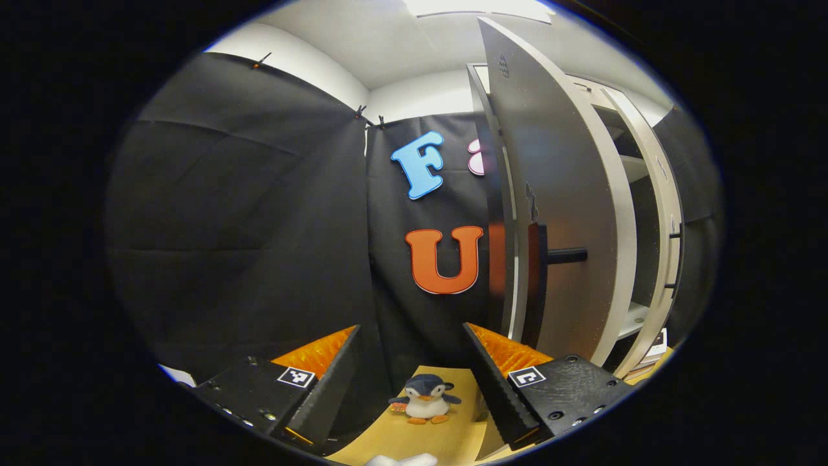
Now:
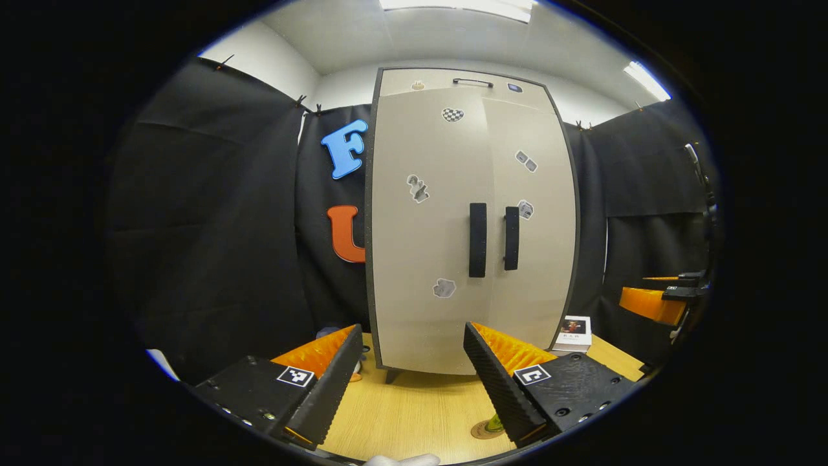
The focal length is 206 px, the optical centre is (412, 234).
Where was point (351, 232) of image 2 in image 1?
[435, 260]
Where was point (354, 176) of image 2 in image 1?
[435, 195]
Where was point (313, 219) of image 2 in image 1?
[389, 246]
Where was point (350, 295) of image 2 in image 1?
[432, 330]
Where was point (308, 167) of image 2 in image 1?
[380, 187]
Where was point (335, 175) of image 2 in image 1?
[412, 194]
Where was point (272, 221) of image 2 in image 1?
[342, 247]
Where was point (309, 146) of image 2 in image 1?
[377, 162]
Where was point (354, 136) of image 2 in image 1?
[430, 150]
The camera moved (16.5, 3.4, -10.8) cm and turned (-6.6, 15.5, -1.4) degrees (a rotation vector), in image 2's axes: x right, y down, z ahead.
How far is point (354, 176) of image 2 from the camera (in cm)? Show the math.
In image 1: (435, 195)
Lens distortion: too large to triangulate
Depth ≈ 100.3 cm
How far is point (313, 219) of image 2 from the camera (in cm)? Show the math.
In image 1: (389, 246)
Lens distortion: too large to triangulate
Depth ≈ 99.8 cm
